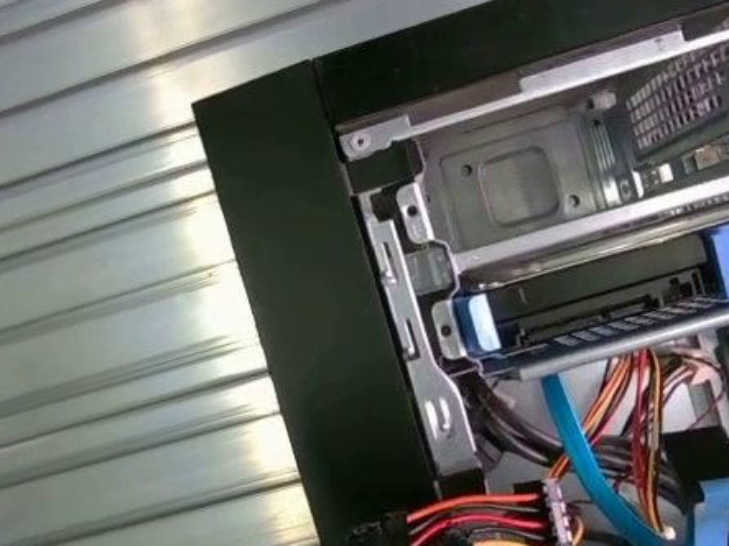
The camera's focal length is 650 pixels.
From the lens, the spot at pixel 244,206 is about 0.184 m away.
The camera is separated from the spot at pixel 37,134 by 0.371 m.
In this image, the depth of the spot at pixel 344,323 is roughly 0.182 m.
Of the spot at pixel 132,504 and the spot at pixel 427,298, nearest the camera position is the spot at pixel 427,298.
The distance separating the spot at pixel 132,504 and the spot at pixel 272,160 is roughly 0.272 m.
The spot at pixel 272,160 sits 0.183 m from the camera.
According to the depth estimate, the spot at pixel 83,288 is 0.371 m from the camera.
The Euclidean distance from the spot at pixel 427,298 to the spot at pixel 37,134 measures 0.282 m.
